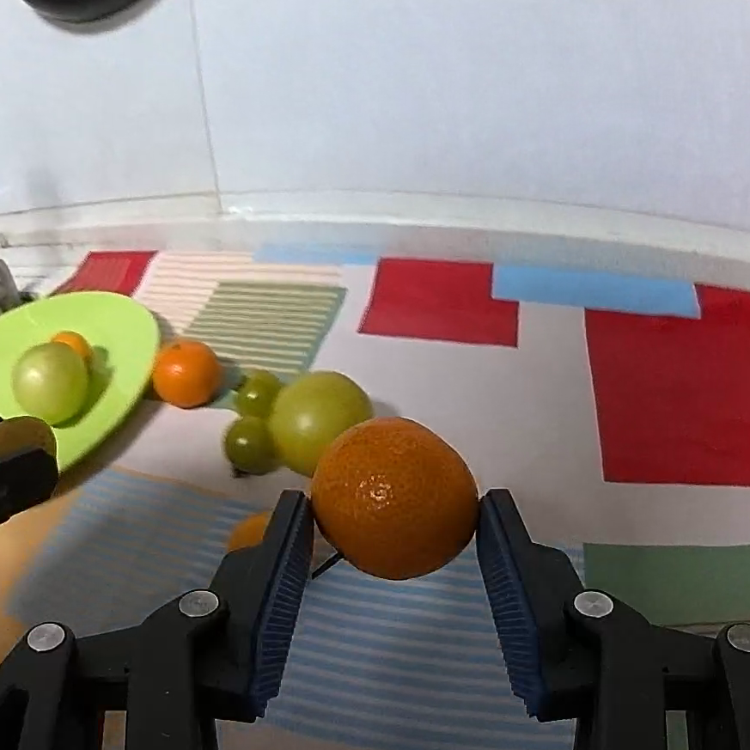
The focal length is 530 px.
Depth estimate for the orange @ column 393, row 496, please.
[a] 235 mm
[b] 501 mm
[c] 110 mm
[c]

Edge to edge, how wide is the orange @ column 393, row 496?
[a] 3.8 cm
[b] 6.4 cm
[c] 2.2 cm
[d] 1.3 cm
[a]

